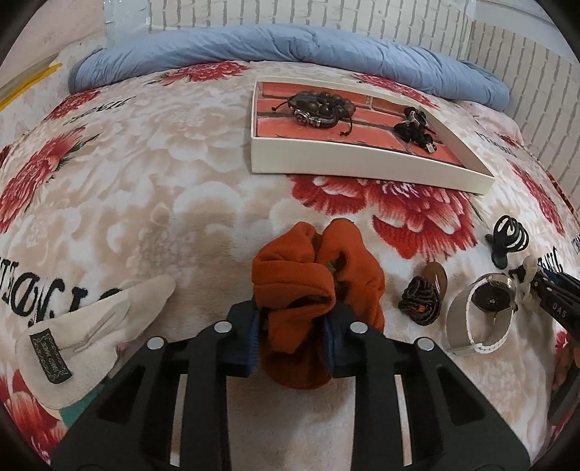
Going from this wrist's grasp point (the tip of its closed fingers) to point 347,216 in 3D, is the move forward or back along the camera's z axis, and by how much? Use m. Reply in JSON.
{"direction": "forward", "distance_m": 0.042}

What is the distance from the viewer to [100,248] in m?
0.124

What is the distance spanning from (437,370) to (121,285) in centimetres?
17.1

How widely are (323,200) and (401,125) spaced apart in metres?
0.217

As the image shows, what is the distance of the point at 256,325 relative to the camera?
8.2cm

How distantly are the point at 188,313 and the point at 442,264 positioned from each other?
188 millimetres

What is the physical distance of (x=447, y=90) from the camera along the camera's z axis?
23.69 inches

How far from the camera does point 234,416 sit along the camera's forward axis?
7.9cm

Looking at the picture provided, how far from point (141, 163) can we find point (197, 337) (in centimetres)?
19.9

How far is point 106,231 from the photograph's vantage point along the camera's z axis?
13.4 cm

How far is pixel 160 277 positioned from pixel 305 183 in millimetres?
136

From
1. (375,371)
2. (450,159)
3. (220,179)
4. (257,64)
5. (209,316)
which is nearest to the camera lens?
(375,371)

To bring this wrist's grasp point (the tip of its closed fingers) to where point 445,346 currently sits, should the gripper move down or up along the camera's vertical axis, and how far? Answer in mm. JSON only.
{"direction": "down", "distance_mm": 42}

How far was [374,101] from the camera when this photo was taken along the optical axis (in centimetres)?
35.1

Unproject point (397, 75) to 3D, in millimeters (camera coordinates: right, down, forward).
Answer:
(389, -563, 597)

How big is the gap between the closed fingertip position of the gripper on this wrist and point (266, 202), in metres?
0.072

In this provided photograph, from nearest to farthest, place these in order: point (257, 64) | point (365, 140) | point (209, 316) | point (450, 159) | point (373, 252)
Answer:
point (209, 316) → point (373, 252) → point (365, 140) → point (450, 159) → point (257, 64)

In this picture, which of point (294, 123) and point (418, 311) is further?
point (294, 123)

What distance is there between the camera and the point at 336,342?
0.072 m

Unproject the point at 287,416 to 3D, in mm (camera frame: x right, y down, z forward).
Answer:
(-1, 92, 82)

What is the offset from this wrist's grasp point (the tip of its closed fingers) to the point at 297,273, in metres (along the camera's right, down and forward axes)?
(0.003, -0.018, -0.043)

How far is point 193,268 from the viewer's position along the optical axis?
0.424 ft

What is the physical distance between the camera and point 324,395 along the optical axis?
9.1 cm

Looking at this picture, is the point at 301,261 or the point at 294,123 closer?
the point at 301,261

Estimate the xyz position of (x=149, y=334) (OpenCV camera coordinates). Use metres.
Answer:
(-0.079, 0.059, 0.098)

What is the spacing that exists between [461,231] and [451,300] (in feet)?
0.294

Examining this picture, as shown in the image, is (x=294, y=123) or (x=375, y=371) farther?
(x=294, y=123)
